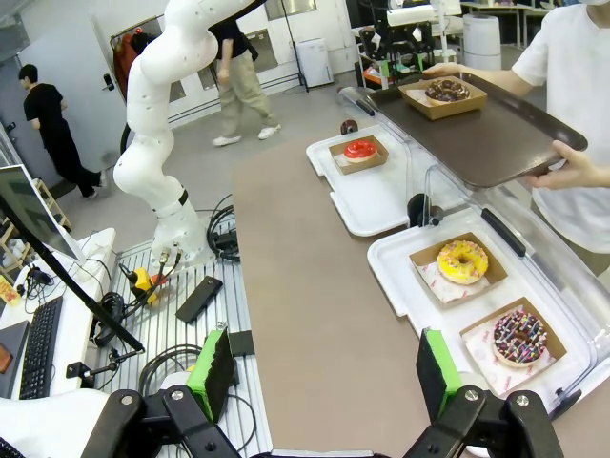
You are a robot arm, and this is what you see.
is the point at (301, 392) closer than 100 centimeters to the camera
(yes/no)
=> Yes
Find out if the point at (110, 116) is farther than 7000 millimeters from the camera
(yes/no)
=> No
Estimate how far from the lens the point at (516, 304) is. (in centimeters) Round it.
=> About 49 centimeters
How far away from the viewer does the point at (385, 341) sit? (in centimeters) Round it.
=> About 55 centimeters
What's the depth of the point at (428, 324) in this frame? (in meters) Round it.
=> About 0.54 meters
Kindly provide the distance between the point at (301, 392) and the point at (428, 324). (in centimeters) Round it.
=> About 23 centimeters
